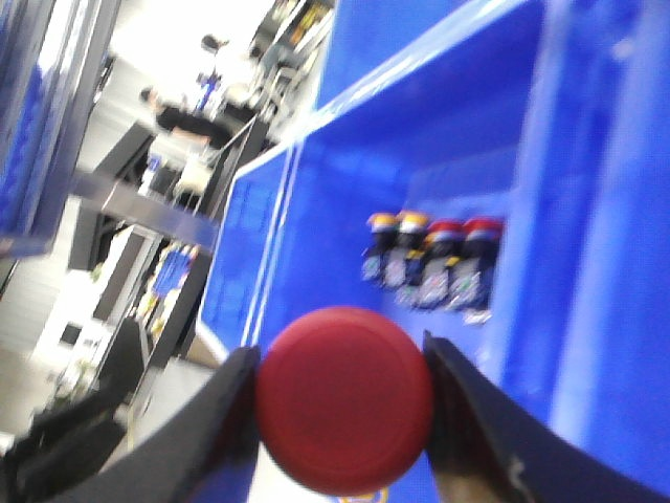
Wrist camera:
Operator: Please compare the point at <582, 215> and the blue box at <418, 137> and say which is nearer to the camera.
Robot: The point at <582, 215>.
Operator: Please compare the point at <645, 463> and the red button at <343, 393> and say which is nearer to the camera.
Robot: The red button at <343, 393>.
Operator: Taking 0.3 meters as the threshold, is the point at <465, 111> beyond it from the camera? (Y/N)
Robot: Y.
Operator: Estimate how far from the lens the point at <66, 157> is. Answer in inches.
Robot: 36.9 inches.
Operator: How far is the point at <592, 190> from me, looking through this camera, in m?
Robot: 0.257 meters.
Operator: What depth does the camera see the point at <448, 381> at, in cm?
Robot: 9.3 centimeters.
